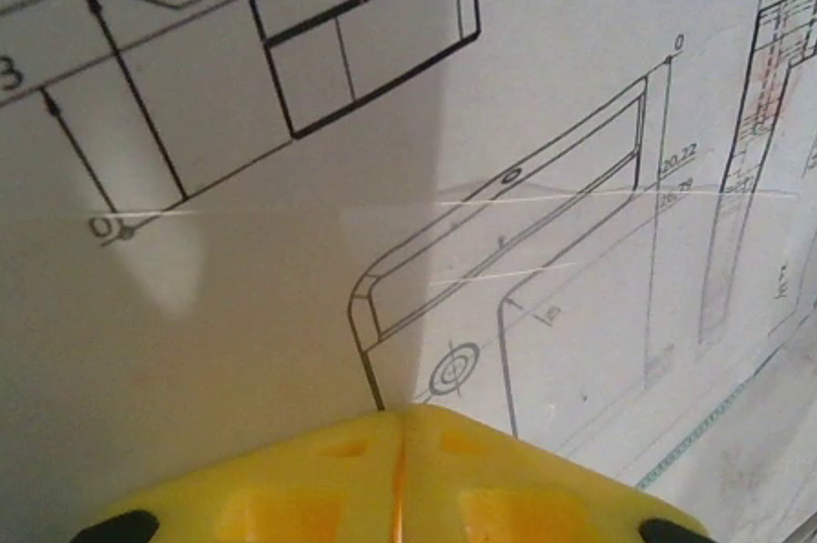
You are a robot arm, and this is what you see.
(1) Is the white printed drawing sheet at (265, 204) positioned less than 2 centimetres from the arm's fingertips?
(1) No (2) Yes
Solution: 1
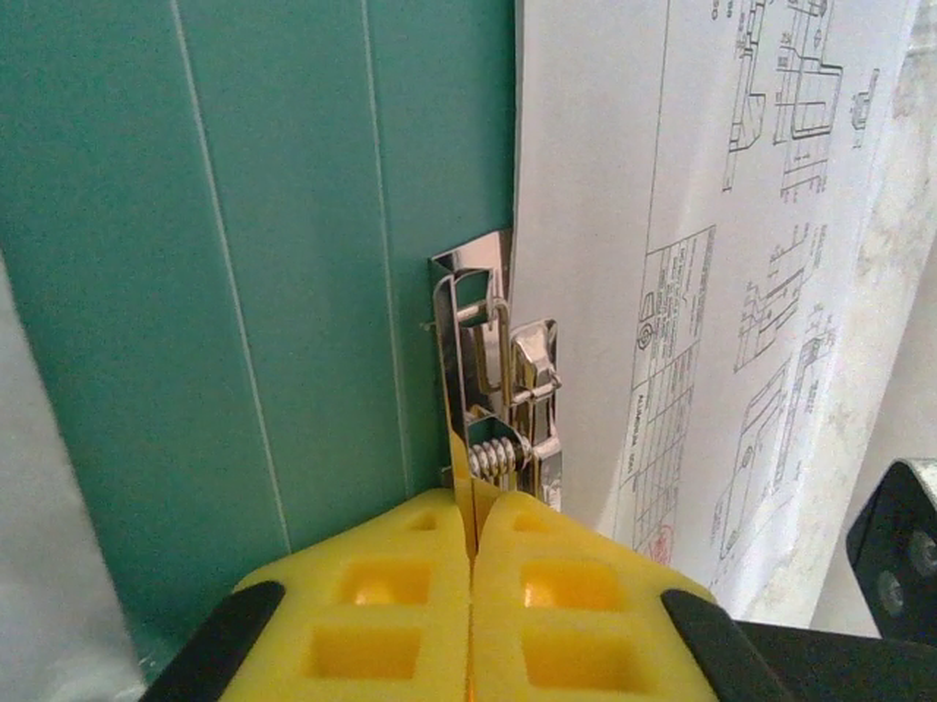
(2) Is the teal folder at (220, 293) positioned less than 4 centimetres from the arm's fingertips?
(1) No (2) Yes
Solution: 1
